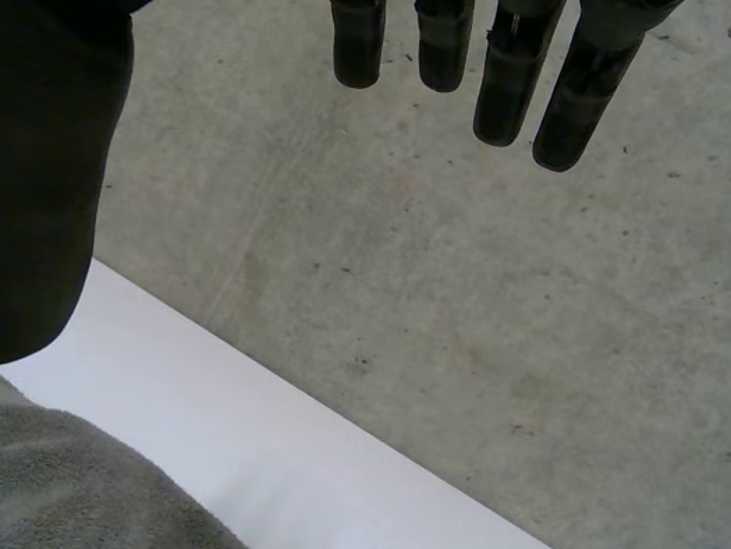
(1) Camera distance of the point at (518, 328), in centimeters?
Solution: Approximately 66.2 cm.
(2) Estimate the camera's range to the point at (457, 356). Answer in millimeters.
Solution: I'd say 678 mm.
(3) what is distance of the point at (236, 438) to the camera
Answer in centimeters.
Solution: Looks like 56.6 cm.
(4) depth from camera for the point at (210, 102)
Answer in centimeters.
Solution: I'd estimate 69.8 cm.
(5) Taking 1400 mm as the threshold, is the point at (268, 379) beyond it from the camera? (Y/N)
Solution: N
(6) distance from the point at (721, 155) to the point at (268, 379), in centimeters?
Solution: They're about 57.7 cm apart.
